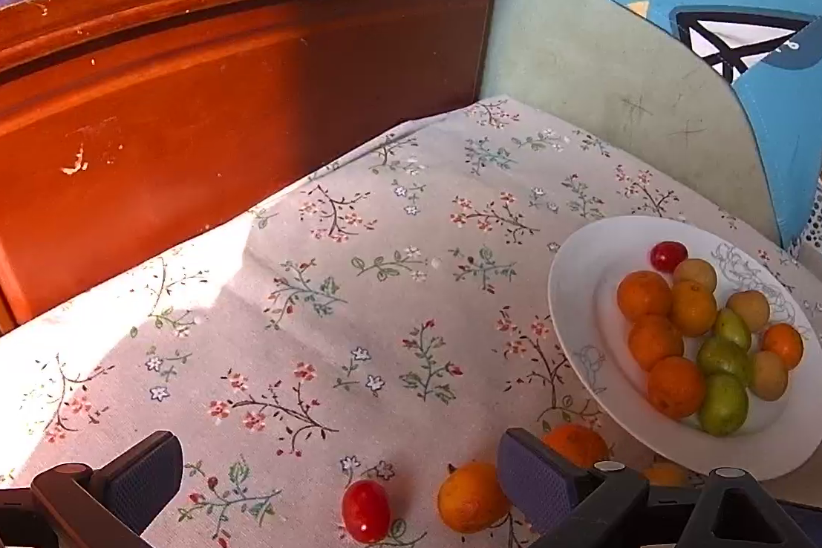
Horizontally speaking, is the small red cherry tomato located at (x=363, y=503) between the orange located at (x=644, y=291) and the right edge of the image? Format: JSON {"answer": "no"}
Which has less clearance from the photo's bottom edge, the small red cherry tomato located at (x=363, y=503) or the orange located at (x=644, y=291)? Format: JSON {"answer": "the small red cherry tomato"}
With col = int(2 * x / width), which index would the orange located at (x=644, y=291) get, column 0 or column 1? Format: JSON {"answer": "column 1"}
